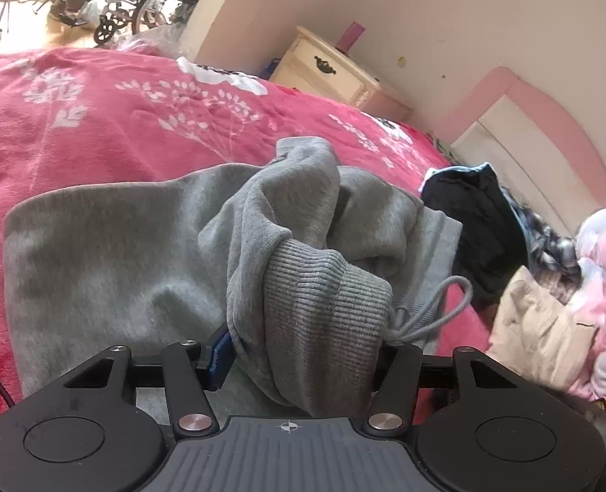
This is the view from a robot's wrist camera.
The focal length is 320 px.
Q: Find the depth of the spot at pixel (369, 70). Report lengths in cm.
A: The depth is 129.2 cm.
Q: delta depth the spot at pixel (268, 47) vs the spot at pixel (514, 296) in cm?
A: It's 96.5 cm deeper.
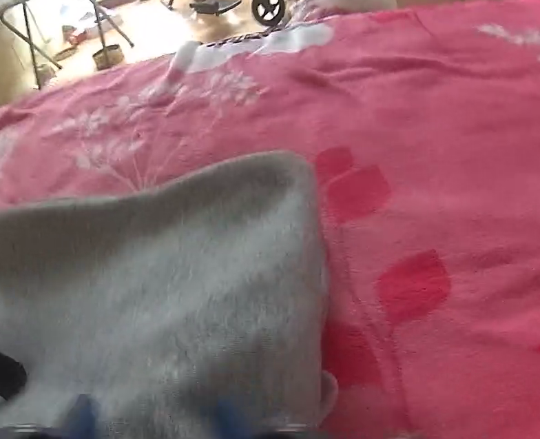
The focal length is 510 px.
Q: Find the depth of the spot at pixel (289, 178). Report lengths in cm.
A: The depth is 24.2 cm.
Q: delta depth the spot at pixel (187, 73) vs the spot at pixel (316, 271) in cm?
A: It's 33.4 cm deeper.
